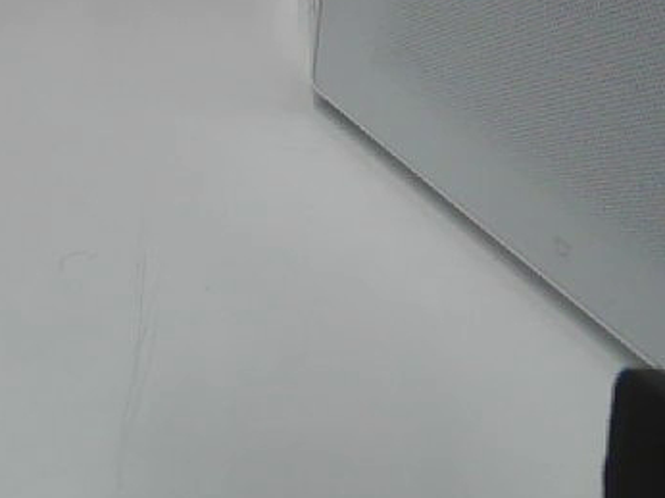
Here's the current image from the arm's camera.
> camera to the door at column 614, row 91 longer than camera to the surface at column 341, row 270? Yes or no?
No
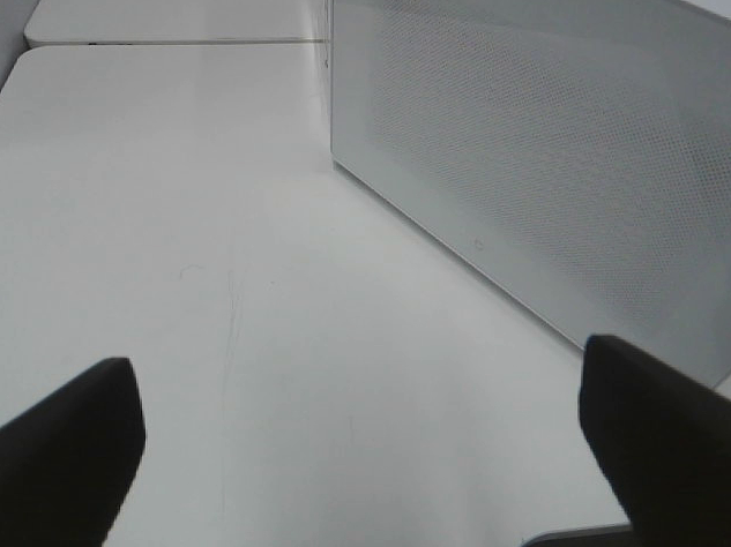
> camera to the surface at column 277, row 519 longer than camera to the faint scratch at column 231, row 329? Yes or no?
No
